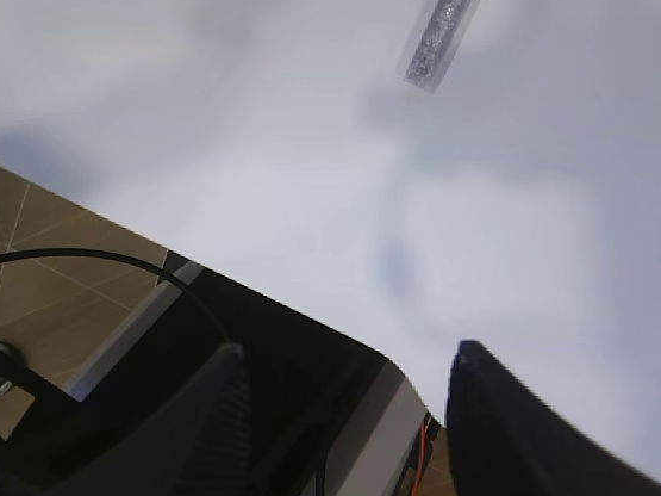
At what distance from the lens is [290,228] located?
341 mm

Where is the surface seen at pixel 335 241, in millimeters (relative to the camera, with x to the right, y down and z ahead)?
(3, -4, 335)

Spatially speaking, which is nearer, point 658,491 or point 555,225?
point 658,491

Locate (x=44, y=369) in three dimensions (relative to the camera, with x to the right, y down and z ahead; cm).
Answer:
(-62.1, 26.2, 131.0)

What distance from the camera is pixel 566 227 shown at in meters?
0.30

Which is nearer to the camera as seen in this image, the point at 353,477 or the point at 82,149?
the point at 82,149

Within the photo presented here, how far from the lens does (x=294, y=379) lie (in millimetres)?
653

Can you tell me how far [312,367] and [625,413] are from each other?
1.308 feet

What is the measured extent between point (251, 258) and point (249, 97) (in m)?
0.09

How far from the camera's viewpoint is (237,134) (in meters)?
0.34

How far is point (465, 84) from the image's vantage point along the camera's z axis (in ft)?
1.01

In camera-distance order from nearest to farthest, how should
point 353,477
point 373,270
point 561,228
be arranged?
point 561,228 < point 373,270 < point 353,477

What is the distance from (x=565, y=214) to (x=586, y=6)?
0.341ft

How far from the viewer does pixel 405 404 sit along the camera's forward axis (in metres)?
0.83

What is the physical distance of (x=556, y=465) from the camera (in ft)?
0.24

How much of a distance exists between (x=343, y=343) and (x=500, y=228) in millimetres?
396

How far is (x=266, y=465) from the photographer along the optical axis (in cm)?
60.2

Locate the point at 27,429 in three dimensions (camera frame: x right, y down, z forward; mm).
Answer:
(-279, 168, 558)

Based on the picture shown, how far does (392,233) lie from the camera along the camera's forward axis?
32.6cm

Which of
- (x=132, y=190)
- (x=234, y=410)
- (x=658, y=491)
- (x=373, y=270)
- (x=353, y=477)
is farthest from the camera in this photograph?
(x=353, y=477)

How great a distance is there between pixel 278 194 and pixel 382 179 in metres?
0.06

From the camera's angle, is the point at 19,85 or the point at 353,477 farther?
the point at 353,477

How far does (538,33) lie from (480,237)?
0.11m
